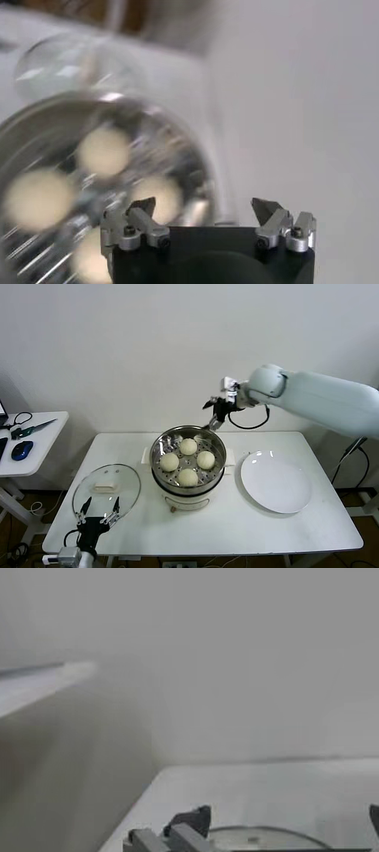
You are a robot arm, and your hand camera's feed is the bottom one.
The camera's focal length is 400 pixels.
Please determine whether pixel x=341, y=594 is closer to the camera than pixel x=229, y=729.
yes
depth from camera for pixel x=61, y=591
708 millimetres
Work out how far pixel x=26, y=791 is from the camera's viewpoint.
828 millimetres
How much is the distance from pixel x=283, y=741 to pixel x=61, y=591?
448 millimetres
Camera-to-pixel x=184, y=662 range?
690 millimetres
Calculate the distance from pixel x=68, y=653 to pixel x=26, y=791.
289 millimetres
